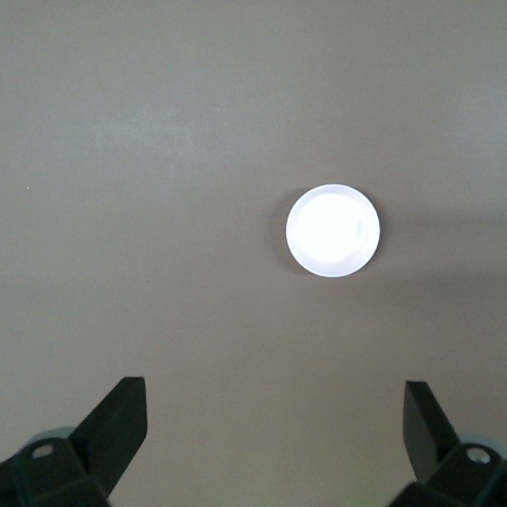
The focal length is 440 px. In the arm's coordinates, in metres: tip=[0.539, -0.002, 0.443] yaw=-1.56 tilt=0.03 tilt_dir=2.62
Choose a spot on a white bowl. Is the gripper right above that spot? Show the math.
White bowl: pixel (333, 229)
Going straight down, the gripper lands at: (301, 248)
Gap right in the image ≈ 0.043 m
Gap up in the image ≈ 0.025 m
Image right, in the arm's axes = (cos(yaw), sin(yaw)) = (cos(-1.56), sin(-1.56)) = (0.011, -1.000)
Image up, in the arm's axes = (-sin(yaw), cos(yaw)) = (1.000, 0.011)
Move = gap right × image right + gap up × image up = 0.043 × (0.011, -1.000) + 0.025 × (1.000, 0.011) = (0.025, -0.043) m
Goal = tip + move = (0.539, -0.002) + (0.025, -0.043) = (0.564, -0.045) m
Length of the move = √(0.025² + (-0.043)²) = 0.050 m
Lined up (within 0.02 m)? 0.050 ≥ 0.02, so no
